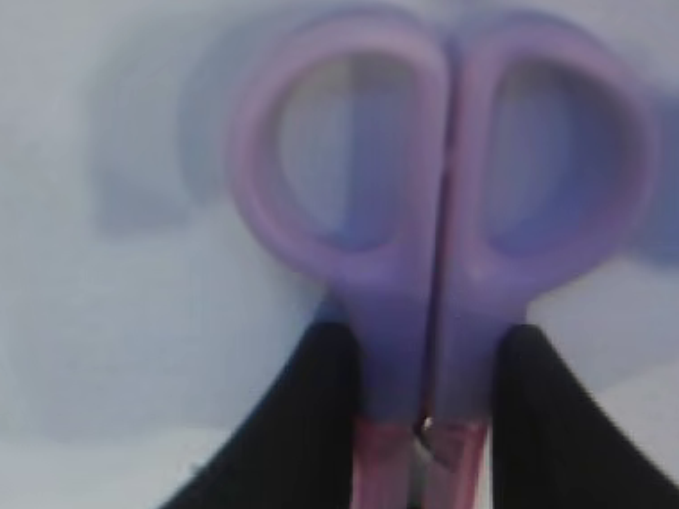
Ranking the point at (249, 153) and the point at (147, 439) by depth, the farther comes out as the point at (147, 439).
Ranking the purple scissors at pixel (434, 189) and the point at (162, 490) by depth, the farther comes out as the point at (162, 490).
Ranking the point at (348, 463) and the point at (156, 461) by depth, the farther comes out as the point at (156, 461).
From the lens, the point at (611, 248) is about 11.1 centimetres away.
